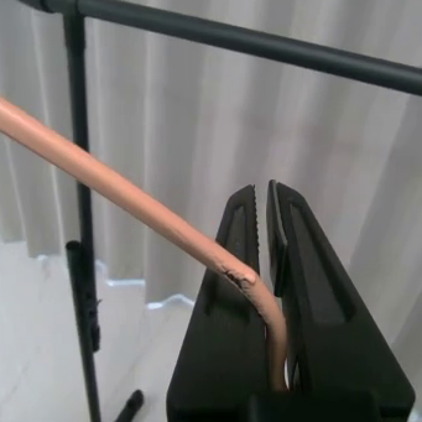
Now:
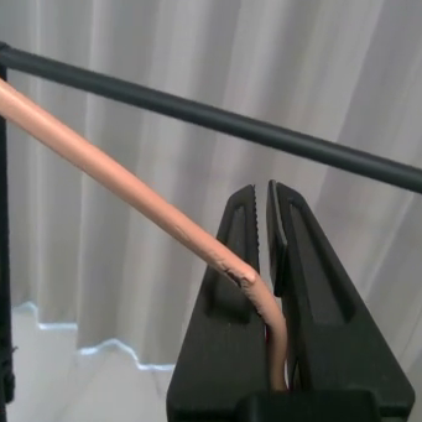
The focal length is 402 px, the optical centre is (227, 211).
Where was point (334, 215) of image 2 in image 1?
[409, 165]
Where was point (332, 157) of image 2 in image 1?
out of view
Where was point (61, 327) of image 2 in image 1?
[129, 283]
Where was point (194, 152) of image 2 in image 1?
[258, 104]
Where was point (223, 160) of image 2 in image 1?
[288, 111]
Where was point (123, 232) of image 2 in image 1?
[185, 190]
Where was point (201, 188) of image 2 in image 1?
[264, 142]
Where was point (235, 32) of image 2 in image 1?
out of view
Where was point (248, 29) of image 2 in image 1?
out of view
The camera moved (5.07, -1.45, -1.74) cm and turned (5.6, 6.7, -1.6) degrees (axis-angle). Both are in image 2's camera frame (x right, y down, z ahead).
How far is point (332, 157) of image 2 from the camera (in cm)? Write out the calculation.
In image 1: out of view, so can't triangulate
Estimated depth ~ 40.6 cm
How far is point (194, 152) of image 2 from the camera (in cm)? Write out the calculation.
In image 1: (258, 104)
Lens distortion: small
Without the rotation = (258, 104) rotated by (-5.6, -6.7, 1.6) degrees = (213, 146)
Shift in x = 213 - 194 = 19 px
Pixels from centre = 213 - 227 = -14 px
Depth = (focal length * move right - pixels from centre * move ahead) / shift = (402 * 5.07 - (-14) * (-1.74)) / 19 = (2038.14 - 24.36) / 19 = 2013.78 / 19 = 106.0 cm
